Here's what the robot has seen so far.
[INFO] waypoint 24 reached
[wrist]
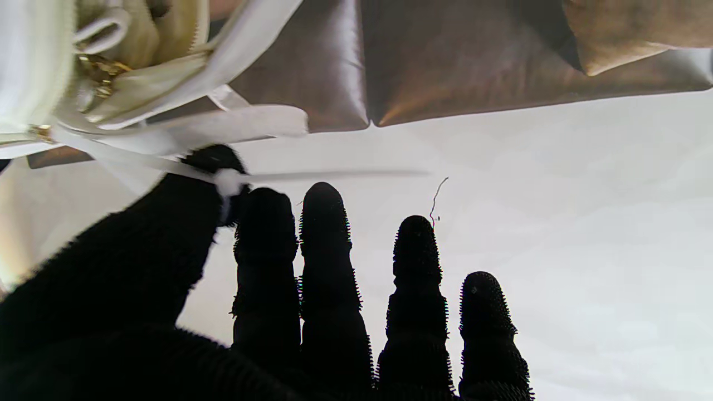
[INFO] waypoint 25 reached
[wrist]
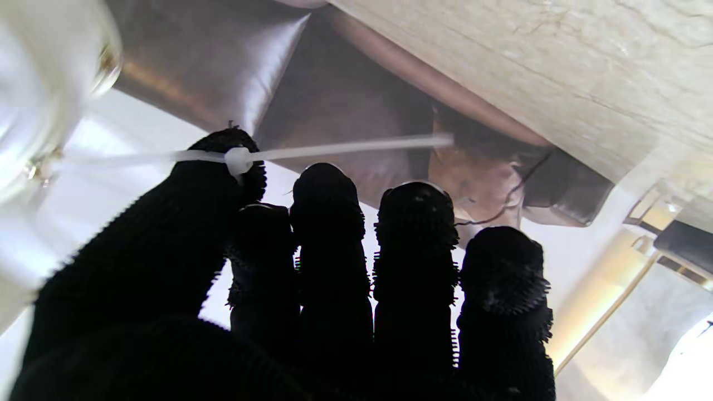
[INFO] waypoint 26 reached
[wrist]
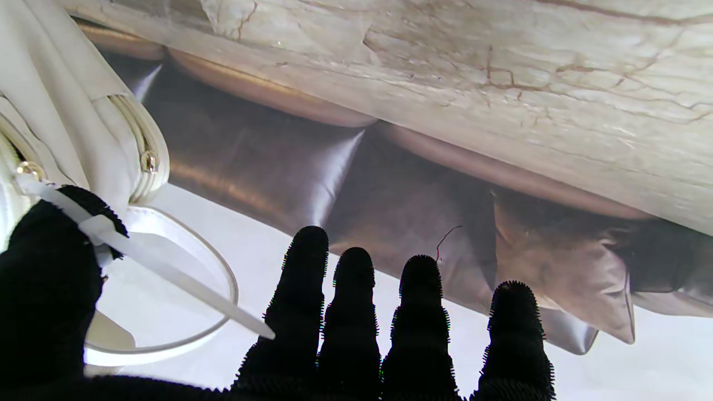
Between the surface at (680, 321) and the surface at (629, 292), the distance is 7.3 cm.
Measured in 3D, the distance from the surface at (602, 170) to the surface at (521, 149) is 7.1 cm.
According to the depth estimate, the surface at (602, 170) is 27.2 cm from the camera.
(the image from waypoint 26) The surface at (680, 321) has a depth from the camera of 39.9 cm.
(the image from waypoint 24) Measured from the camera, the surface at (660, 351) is 43.5 cm away.
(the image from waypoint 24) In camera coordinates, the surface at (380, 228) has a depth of 48.6 cm.
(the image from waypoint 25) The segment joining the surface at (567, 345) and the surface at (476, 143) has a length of 45.5 cm.
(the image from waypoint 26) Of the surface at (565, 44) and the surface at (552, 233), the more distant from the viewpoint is the surface at (552, 233).
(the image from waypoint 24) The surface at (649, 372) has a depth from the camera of 44.7 cm.
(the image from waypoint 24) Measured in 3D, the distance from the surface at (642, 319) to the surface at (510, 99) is 37.1 cm.
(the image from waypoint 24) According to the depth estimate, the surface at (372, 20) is 40.7 cm from the camera.
